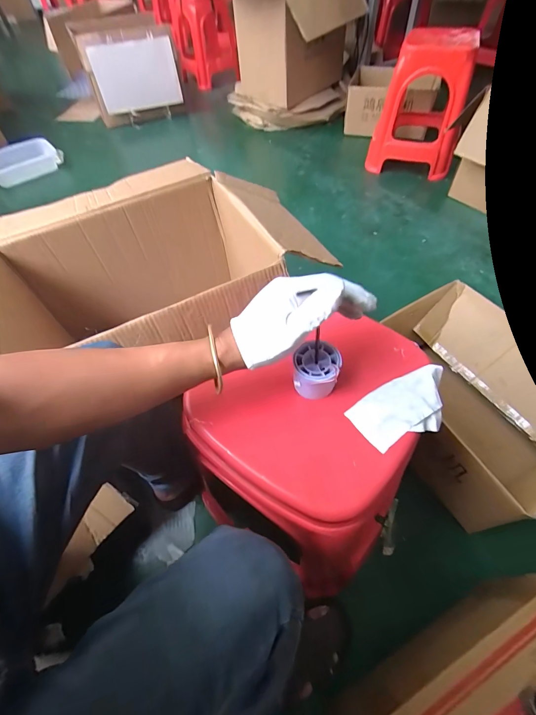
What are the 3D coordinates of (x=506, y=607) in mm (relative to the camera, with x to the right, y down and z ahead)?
(344, 360, 473)

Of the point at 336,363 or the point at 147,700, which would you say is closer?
the point at 147,700

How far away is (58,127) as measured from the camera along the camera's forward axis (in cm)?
202.0

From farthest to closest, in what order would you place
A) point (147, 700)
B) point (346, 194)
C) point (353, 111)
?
1. point (353, 111)
2. point (346, 194)
3. point (147, 700)

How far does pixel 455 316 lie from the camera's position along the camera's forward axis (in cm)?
79.3

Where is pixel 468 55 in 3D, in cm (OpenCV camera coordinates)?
(68.3, -103.2, 111.8)

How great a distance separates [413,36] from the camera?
1195mm

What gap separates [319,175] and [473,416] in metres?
1.234

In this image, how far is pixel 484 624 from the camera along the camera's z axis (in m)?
0.462

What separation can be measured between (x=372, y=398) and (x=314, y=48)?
1859 mm

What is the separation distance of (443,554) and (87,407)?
72.9cm

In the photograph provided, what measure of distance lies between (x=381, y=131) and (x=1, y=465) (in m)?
1.735

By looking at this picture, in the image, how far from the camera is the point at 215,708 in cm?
24.2

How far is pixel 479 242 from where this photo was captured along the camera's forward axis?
46.42 inches

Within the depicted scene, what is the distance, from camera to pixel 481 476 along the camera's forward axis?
56.8 centimetres

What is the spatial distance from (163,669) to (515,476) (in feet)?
2.441

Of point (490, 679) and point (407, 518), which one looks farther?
point (407, 518)

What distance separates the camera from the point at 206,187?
74.8 centimetres

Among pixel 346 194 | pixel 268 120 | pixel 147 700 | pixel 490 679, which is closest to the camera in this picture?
pixel 147 700

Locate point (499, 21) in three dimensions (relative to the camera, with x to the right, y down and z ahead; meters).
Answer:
(1.299, -1.886, 1.839)

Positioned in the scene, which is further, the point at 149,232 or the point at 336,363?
the point at 149,232

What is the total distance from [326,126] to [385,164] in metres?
0.501

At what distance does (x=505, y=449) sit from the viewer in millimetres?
716
